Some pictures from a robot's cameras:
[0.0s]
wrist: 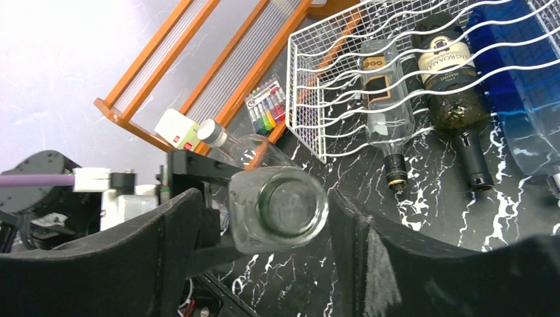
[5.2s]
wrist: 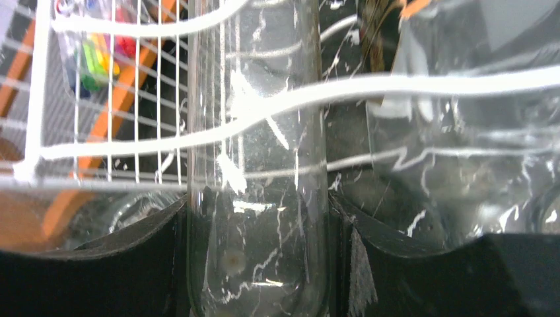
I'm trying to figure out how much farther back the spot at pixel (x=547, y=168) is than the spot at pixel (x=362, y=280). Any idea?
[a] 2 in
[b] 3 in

[a] 2 in

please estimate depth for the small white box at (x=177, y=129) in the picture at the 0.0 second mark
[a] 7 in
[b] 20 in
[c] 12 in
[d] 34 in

[b] 20 in

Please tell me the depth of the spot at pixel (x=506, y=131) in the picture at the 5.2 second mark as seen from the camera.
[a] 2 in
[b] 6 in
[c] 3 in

[b] 6 in

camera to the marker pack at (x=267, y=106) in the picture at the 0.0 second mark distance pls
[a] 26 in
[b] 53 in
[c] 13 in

[a] 26 in

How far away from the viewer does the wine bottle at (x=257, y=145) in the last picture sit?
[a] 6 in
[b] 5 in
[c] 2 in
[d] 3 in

[b] 5 in

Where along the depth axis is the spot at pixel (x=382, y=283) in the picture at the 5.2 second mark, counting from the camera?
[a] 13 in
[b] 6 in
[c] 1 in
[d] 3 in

[d] 3 in

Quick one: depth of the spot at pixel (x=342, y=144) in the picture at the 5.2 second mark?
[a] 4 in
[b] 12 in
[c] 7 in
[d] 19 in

[c] 7 in

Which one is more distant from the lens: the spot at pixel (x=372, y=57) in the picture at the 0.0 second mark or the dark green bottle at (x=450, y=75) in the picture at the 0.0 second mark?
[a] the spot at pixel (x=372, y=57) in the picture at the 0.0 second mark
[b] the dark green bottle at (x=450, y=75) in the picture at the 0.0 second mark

[a] the spot at pixel (x=372, y=57) in the picture at the 0.0 second mark

